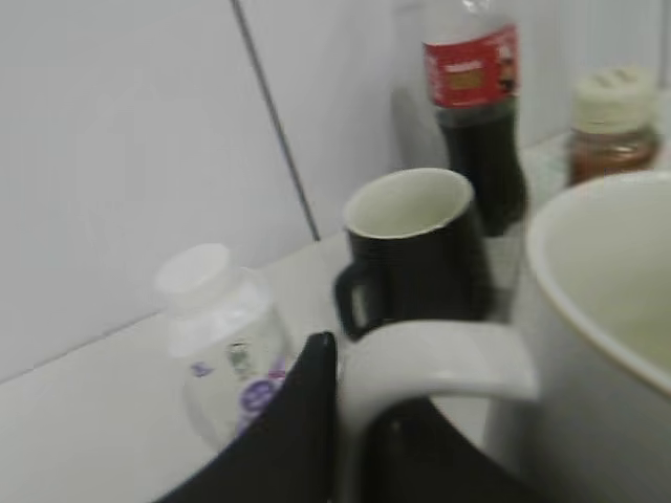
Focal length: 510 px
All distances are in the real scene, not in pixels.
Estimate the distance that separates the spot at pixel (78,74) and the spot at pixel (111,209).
approx 10.1 cm
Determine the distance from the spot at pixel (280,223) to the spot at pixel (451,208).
Around 18.0 cm, point to point.
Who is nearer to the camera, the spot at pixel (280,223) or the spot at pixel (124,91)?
Should be the spot at pixel (124,91).
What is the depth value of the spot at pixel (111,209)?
Close to 40.2 cm.
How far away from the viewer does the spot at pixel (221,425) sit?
Maybe 27.0 cm.
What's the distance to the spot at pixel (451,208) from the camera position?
32.5 cm from the camera.
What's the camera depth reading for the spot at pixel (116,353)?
That's 41.7 cm.
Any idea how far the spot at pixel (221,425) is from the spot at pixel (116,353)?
18.8 cm
